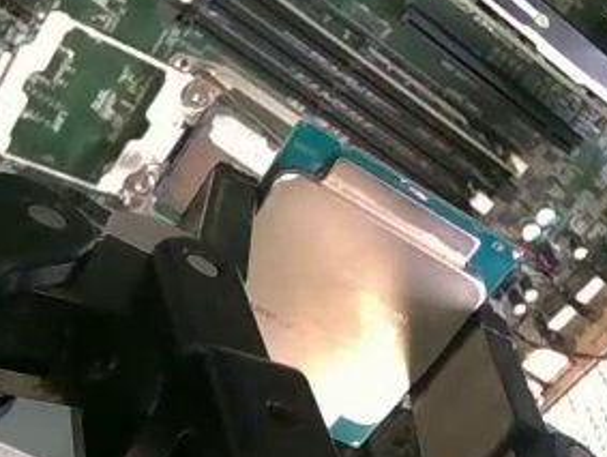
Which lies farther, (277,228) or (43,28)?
(43,28)

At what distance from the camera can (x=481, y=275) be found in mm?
143

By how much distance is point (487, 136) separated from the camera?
0.345 meters

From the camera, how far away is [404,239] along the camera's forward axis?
0.139 metres

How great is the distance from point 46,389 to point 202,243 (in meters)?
0.029

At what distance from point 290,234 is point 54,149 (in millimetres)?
246

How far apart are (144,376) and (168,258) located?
0.68 inches

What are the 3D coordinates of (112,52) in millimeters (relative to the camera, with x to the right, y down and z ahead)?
(-75, -68, 342)

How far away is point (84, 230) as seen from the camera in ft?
0.354

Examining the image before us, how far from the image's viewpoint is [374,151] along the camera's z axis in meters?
0.353

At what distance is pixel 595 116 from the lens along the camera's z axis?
13.72 inches

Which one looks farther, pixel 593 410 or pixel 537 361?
pixel 537 361

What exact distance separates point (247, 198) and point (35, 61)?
7.94 inches

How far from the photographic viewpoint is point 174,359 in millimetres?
92

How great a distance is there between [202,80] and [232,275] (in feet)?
0.782

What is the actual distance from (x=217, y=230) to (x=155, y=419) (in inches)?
1.64

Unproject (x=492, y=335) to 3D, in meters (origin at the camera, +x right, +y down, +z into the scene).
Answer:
(0.033, 0.019, 0.144)

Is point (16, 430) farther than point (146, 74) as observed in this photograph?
No

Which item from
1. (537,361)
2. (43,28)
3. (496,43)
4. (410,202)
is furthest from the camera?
(537,361)

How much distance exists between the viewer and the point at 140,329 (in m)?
0.103

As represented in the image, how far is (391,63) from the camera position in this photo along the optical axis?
34.0 centimetres

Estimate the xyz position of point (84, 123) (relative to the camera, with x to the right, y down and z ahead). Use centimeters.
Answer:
(-8.9, -4.2, 35.4)

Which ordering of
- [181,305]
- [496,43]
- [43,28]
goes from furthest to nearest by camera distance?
1. [496,43]
2. [43,28]
3. [181,305]
